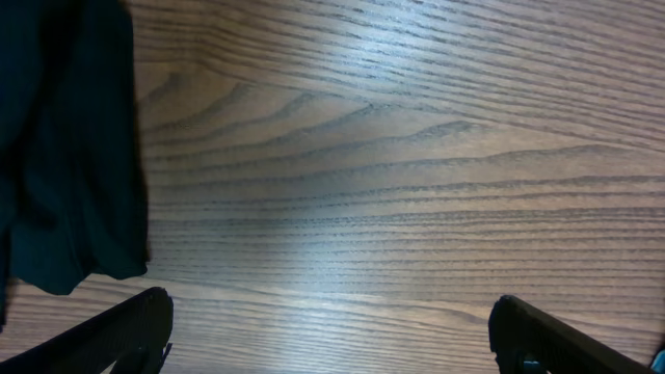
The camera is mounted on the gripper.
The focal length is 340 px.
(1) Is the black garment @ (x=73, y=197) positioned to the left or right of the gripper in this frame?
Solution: left
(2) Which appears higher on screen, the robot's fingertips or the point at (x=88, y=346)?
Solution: The robot's fingertips
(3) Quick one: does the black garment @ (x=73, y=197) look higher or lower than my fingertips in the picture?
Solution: Higher
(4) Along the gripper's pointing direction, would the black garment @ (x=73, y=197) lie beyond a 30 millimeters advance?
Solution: Yep
